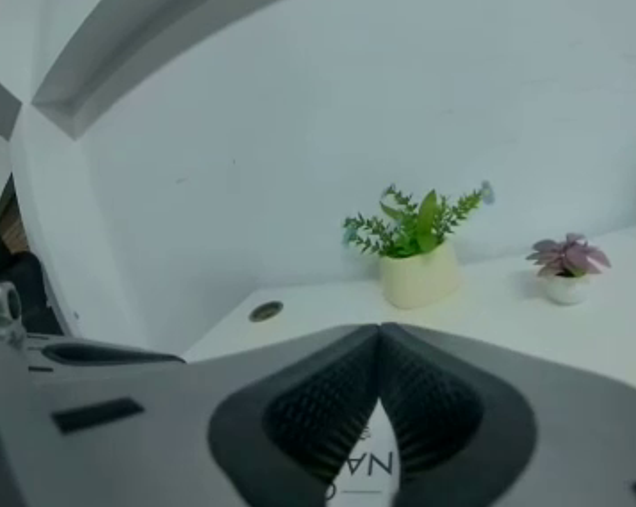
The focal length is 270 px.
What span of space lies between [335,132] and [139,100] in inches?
22.16

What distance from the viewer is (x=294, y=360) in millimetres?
89

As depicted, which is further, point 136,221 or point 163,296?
point 163,296

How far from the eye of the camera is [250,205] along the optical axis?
57.4 centimetres

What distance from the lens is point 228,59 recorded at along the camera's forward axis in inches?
18.24

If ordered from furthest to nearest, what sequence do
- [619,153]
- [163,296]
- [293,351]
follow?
[163,296] → [619,153] → [293,351]

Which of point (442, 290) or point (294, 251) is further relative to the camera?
point (294, 251)

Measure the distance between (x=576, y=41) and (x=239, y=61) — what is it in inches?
25.02

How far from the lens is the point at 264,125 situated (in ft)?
1.61

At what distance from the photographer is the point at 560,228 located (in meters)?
0.36

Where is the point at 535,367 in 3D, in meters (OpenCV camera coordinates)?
(0.062, 0.038, 0.065)

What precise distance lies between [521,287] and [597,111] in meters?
0.34

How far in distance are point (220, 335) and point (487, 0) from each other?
0.74m

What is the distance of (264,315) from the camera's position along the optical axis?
512 mm

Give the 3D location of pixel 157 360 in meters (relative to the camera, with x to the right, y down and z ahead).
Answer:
(-0.113, 0.077, 0.183)

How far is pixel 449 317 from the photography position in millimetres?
333

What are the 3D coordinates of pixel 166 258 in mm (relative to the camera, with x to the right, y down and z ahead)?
(-434, 28, 762)

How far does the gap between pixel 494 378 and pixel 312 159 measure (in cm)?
47.0

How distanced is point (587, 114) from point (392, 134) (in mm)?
348

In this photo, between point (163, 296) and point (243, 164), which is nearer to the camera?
point (243, 164)

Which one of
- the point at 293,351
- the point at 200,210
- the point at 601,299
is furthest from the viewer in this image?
the point at 200,210

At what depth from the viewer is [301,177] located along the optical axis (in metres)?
0.50

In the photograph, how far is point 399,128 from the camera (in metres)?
0.40
